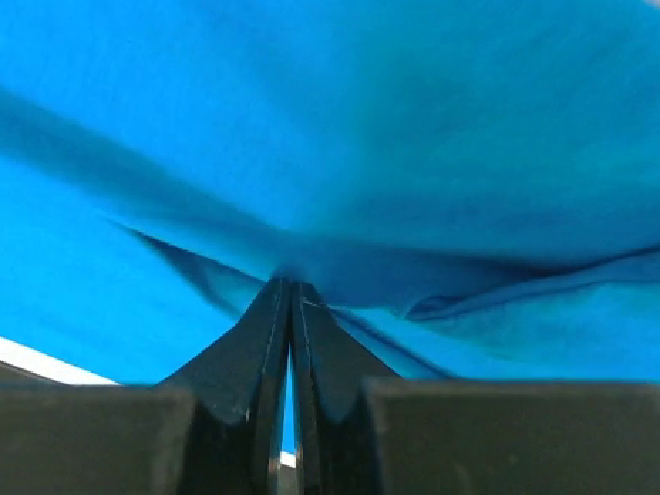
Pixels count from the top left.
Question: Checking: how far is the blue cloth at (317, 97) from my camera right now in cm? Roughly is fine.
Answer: 11 cm

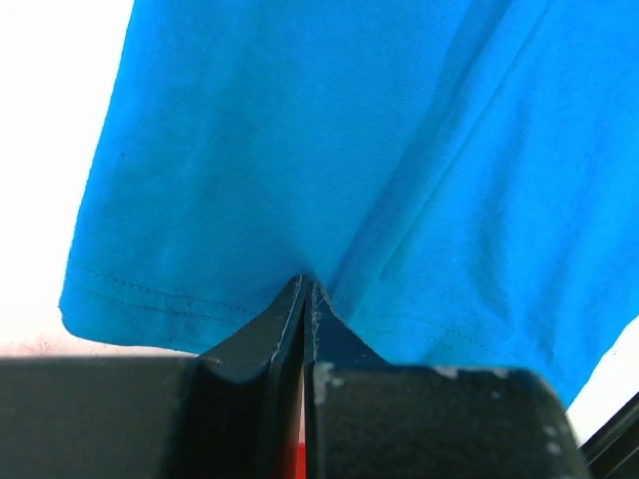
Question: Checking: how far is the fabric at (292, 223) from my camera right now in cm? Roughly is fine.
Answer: 13 cm

